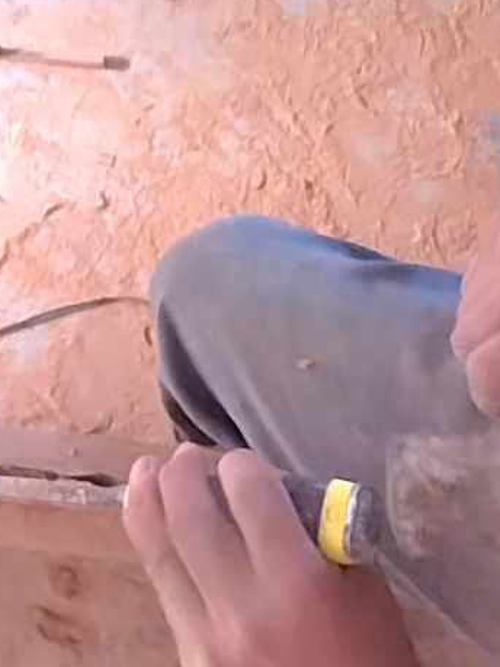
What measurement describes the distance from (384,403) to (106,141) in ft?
3.607

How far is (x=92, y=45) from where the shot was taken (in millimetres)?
1485

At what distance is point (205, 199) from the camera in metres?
1.378

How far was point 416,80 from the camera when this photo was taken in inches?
58.79

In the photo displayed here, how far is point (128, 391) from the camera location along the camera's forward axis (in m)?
1.267

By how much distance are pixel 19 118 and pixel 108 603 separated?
108.8cm

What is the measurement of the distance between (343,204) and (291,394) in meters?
0.984

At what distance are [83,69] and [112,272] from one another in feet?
1.360

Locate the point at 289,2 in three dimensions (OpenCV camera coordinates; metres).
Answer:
(0.076, -0.638, 1.532)

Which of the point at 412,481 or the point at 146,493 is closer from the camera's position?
the point at 412,481

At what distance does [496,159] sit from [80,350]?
0.781m

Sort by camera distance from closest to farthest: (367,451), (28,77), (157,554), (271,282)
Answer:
(157,554) < (367,451) < (271,282) < (28,77)

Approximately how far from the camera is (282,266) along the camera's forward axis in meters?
0.487

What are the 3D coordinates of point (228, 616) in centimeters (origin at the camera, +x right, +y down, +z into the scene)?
(-0.8, 10.6, 34.1)

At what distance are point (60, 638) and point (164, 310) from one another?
0.673 feet

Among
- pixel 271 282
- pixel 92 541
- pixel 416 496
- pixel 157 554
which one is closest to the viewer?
pixel 416 496

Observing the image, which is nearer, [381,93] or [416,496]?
[416,496]

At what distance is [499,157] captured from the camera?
143.6cm

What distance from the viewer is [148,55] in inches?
58.10

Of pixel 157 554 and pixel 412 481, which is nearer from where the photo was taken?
pixel 412 481

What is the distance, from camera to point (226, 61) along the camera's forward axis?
1.497 meters

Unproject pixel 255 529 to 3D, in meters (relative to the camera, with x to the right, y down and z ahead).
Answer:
(0.002, 0.075, 0.344)

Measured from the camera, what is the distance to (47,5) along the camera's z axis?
4.908 ft
